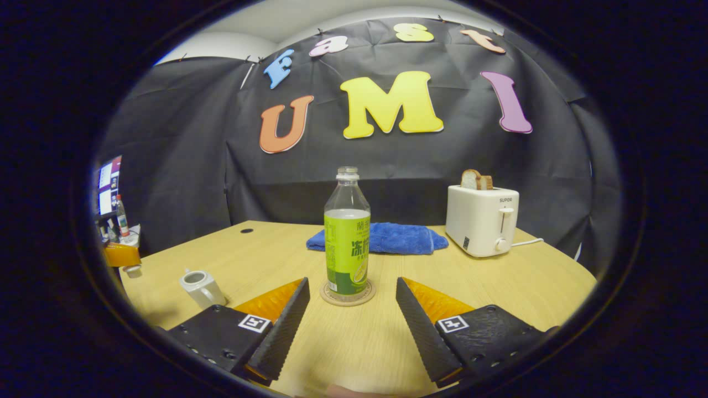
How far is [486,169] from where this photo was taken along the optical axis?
1.454 feet

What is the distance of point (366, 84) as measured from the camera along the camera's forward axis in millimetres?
538

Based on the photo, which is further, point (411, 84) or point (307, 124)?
point (307, 124)

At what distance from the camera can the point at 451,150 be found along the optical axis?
474 mm

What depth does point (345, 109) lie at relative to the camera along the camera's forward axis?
583 millimetres

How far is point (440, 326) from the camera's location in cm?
6.1

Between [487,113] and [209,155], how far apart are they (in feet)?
4.25

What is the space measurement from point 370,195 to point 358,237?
0.39 metres

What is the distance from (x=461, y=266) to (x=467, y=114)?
1.712 feet

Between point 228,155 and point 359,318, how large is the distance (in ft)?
3.53

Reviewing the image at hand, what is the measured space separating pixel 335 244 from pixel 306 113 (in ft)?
2.24

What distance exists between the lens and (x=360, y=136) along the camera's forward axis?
0.57 m

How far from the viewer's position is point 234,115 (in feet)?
2.61

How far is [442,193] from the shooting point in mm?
515

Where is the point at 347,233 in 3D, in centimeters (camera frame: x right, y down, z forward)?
(-1.1, 4.1, 21.1)

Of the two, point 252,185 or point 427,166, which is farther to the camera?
point 252,185

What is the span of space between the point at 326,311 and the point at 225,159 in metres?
1.05

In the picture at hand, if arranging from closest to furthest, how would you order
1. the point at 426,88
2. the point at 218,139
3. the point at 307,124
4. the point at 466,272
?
1. the point at 466,272
2. the point at 426,88
3. the point at 307,124
4. the point at 218,139

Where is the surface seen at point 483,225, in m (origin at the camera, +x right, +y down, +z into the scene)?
(0.256, 0.049, 0.287)

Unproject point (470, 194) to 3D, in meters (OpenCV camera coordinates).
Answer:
(0.247, -0.022, 0.322)

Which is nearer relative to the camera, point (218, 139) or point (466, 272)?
point (466, 272)

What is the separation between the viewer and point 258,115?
744 mm

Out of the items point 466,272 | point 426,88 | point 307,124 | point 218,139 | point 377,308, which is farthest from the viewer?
point 218,139
